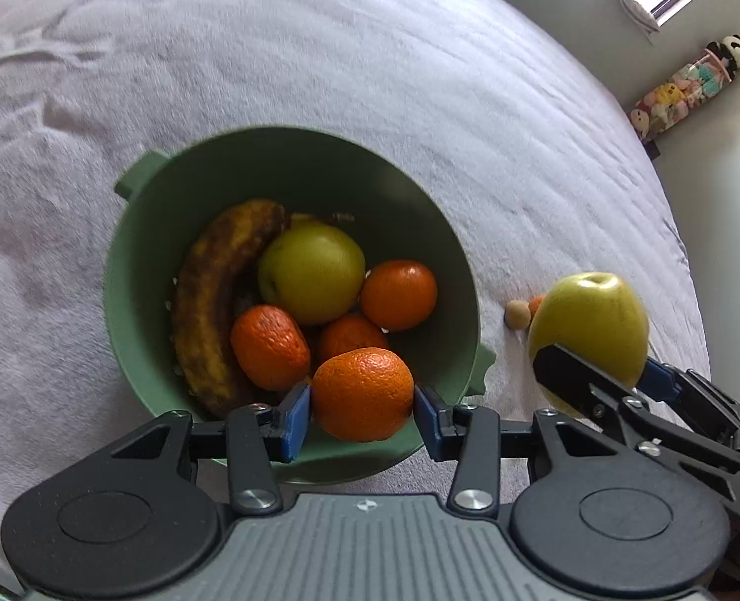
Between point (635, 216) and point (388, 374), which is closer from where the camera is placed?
point (388, 374)

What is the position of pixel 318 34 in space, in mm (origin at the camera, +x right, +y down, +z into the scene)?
(-65, -339, 379)

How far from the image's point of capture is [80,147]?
203 millimetres

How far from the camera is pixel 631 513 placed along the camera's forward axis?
0.153ft

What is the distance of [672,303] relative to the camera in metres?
0.60

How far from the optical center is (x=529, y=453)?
9.3 centimetres

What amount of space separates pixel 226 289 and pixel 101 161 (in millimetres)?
155

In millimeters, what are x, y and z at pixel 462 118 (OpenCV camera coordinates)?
(121, -238, 433)

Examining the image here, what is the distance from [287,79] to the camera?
0.32 metres

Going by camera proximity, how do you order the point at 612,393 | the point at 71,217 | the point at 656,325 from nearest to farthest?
1. the point at 612,393
2. the point at 71,217
3. the point at 656,325

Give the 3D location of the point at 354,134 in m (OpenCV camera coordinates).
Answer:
(-0.015, -0.159, 0.330)

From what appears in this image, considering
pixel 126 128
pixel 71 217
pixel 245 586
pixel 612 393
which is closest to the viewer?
pixel 245 586

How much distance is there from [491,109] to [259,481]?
0.57 m

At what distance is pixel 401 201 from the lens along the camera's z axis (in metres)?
0.23

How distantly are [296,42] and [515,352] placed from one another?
418mm

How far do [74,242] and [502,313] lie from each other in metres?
0.35

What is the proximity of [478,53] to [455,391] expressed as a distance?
67.4 cm

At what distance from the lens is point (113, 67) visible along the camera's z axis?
0.23m

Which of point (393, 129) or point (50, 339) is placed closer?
point (50, 339)

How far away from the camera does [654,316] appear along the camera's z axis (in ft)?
1.70

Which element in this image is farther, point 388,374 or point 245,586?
point 388,374

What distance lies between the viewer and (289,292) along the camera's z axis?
20.1 centimetres

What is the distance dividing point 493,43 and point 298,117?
2.088 ft
